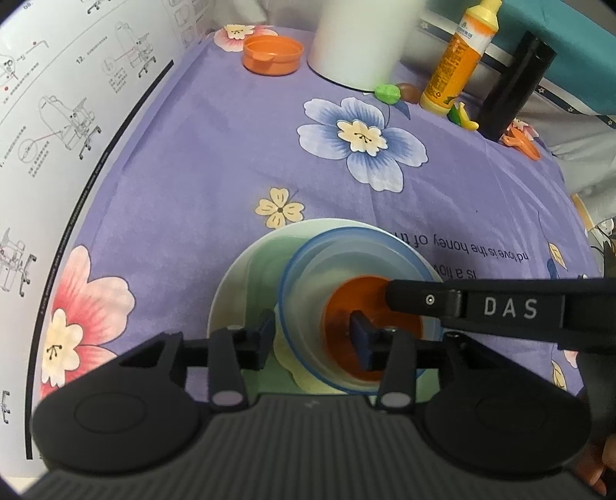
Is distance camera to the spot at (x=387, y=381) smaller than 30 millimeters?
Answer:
no
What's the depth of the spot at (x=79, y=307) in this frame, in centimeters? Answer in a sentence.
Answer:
The z-distance from the camera to the spot at (x=79, y=307) is 16.8 centimeters.
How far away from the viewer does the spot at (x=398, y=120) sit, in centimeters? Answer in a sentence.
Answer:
The distance between the lens and the spot at (x=398, y=120) is 37.3 centimeters.
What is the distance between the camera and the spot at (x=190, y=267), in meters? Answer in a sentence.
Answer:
From the viewpoint of this photo, the spot at (x=190, y=267) is 0.206 meters away.
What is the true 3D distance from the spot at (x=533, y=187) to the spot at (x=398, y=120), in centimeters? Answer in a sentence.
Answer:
Measured point to point, the spot at (x=533, y=187) and the spot at (x=398, y=120) are 28.6 centimeters apart.
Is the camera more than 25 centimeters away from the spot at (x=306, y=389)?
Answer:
no
